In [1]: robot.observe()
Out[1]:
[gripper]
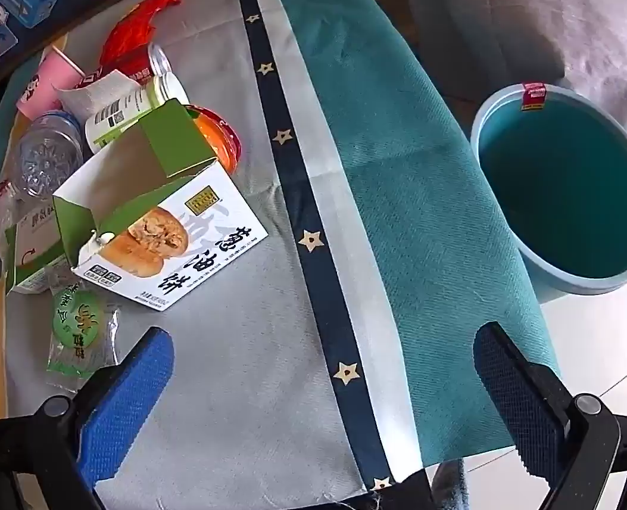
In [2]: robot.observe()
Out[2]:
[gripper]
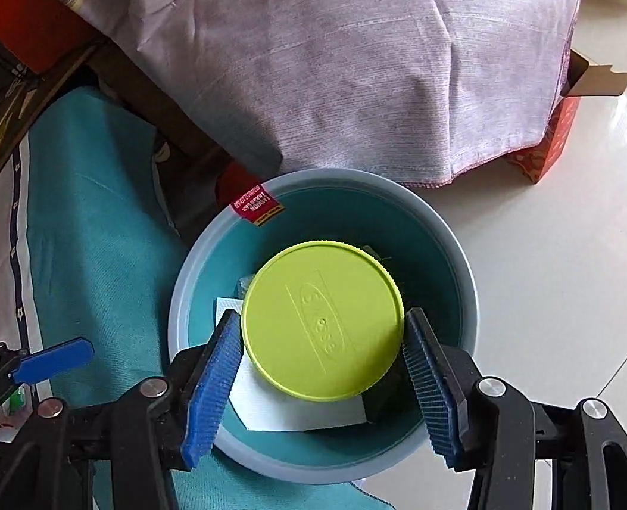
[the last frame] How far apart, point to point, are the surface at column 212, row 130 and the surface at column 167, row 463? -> Approximately 14.1 inches.
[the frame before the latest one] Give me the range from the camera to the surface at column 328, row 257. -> The camera is 9.4 inches from the surface at column 328, row 257.
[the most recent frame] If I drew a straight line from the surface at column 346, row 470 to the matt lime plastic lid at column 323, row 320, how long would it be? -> 5.9 inches
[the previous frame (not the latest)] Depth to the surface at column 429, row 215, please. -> That's 9.4 inches.
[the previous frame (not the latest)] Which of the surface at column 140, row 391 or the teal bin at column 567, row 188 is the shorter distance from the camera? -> The surface at column 140, row 391, by the look of it.
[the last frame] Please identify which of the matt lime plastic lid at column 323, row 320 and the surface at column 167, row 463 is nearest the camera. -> The surface at column 167, row 463.
